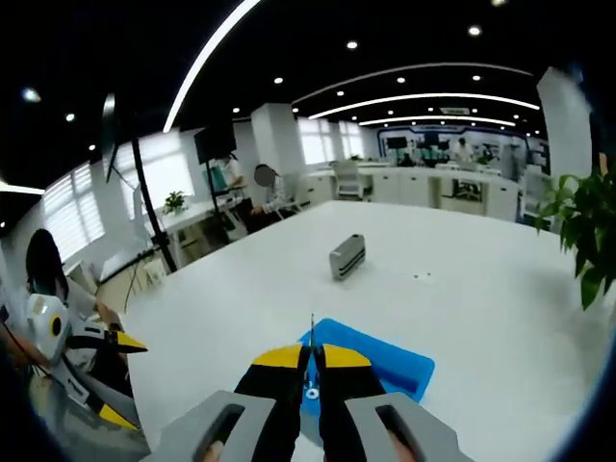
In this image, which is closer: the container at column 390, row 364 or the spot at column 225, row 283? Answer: the container at column 390, row 364
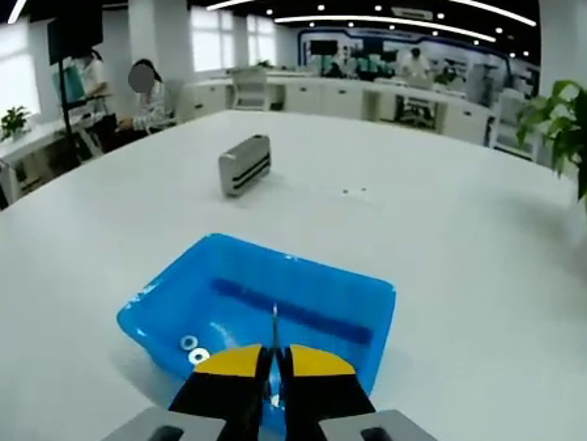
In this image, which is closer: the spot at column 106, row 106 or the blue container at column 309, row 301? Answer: the blue container at column 309, row 301
